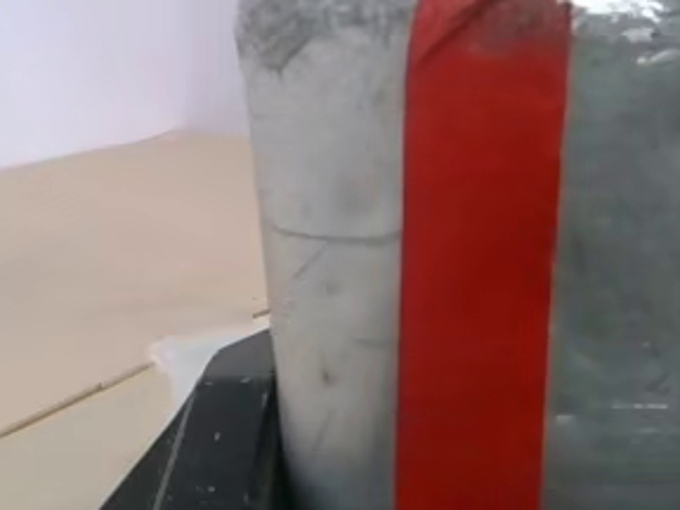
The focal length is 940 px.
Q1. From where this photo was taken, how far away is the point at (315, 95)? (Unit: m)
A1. I'd estimate 0.062m.

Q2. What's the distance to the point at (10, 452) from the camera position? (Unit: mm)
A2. It's roughly 303mm from the lens.

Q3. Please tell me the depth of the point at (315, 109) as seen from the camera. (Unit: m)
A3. About 0.062m.

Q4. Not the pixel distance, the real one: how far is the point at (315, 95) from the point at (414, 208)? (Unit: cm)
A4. It's about 1.1cm.

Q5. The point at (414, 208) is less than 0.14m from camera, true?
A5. Yes.

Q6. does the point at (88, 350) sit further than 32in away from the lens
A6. No.

